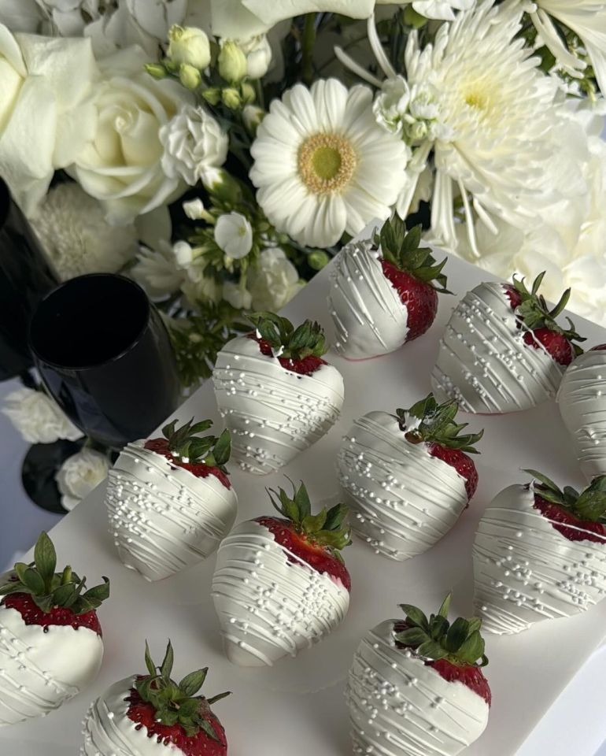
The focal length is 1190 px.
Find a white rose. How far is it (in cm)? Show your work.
Location: (129, 138)
Endpoints: (121, 224), (137, 49)
Apparent size = sqrt((137 - 121)^2 + (224 - 49)^2) = 176 px
Actual size: about 7.5 cm
Distance from the camera = focal length * actual size / apparent size = 1190 * 7.5 / 176 = 50.7 cm
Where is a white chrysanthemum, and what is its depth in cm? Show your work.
Location: (326, 162)
Endpoints: (326, 80), (326, 246)
Apparent size = 246 - 80 = 166 px
Actual size: about 6.8 cm
Distance from the camera = focal length * actual size / apparent size = 1190 * 6.8 / 166 = 48.7 cm
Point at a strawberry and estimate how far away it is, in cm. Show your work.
Location: (282, 580)
Endpoints: (242, 664), (308, 497)
Apparent size = sqrt((308 - 242)^2 + (664 - 497)^2) = 180 px
Actual size: about 5.9 cm
Distance from the camera = focal length * actual size / apparent size = 1190 * 5.9 / 180 = 39.0 cm
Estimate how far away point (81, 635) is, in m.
0.387
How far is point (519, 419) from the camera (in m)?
0.438
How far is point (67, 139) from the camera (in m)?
0.496
